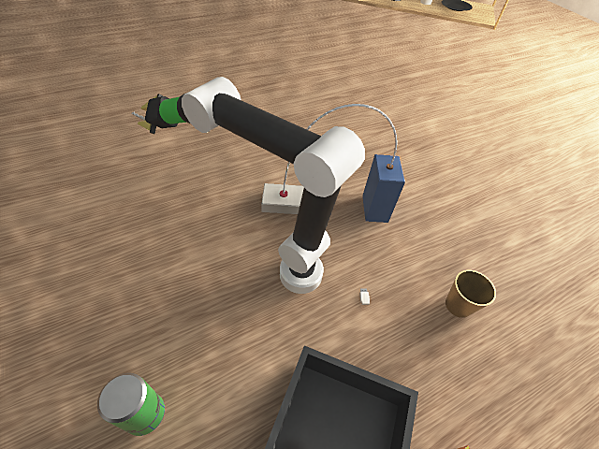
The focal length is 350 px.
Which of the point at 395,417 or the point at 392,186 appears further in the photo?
the point at 392,186

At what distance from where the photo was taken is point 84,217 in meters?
0.843

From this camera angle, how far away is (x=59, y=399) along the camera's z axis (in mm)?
599

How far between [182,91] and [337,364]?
1036 mm

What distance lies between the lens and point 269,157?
1.021 m

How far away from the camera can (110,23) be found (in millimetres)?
1486

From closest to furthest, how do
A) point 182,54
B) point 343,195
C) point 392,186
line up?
point 392,186
point 343,195
point 182,54

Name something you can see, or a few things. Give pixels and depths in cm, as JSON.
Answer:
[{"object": "can", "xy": [131, 404], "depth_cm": 49.4}, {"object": "cup", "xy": [471, 290], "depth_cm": 75.0}]

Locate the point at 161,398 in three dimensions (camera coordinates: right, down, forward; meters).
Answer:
(-0.237, 0.298, 0.603)

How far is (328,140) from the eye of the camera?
0.479m

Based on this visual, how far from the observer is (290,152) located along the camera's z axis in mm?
513

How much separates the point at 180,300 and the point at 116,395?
242 millimetres

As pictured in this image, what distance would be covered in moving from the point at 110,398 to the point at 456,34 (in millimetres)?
1907

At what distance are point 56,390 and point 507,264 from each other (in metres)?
0.964

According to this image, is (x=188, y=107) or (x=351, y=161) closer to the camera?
(x=351, y=161)

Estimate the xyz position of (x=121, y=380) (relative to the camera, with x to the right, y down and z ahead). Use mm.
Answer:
(-260, 227, 513)

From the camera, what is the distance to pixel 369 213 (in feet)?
2.849

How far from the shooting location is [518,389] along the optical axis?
0.659 meters
